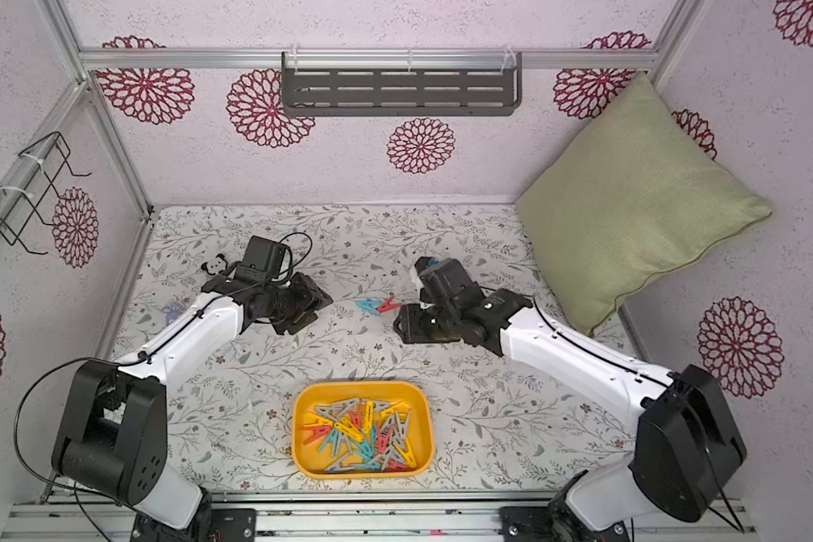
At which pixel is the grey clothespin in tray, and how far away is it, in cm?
(340, 467), 81.2 cm
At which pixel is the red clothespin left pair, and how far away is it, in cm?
(318, 432), 84.7 cm
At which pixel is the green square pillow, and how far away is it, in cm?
(631, 205), 87.0 cm
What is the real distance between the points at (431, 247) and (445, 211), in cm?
13.8
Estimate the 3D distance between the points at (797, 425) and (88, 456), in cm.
96.6
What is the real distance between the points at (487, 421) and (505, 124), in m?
0.682
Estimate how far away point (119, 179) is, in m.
1.165
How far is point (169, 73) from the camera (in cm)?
98.7
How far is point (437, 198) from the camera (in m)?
1.273
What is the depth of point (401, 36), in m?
0.937
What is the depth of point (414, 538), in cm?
76.0
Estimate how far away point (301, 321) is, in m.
0.794
